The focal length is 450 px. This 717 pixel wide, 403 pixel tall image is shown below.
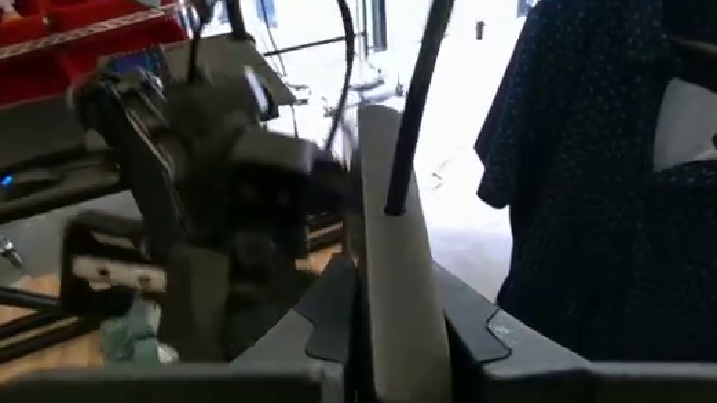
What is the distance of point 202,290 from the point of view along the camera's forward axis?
0.191m

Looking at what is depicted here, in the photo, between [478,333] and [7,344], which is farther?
[7,344]

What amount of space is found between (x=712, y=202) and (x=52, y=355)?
0.877m

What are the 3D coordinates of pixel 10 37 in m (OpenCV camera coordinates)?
(-1.438, -0.676, 1.770)

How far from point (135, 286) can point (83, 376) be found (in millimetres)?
215

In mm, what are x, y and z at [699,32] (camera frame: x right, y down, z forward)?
(307, -153, 408)

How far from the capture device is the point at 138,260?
22.5cm

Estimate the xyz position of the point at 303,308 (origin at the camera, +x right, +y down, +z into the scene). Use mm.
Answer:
(-9, 18, 76)

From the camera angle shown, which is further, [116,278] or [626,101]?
[626,101]

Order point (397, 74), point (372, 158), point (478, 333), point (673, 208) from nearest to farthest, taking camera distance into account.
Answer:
1. point (478, 333)
2. point (372, 158)
3. point (673, 208)
4. point (397, 74)

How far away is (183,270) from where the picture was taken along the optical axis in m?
0.196

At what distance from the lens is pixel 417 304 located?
71 mm

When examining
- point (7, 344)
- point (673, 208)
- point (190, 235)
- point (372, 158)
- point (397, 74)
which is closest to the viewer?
point (372, 158)

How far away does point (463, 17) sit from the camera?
365.7cm

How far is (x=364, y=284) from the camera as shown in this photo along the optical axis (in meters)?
0.079

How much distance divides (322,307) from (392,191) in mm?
24

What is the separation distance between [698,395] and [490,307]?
0.042 metres

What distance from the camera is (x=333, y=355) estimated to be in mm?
61

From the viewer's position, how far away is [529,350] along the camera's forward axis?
0.063 meters

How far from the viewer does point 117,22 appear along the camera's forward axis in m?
1.933

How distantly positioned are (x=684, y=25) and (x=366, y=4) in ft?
10.604

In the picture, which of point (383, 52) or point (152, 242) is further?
point (383, 52)

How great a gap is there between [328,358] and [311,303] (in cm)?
1.8
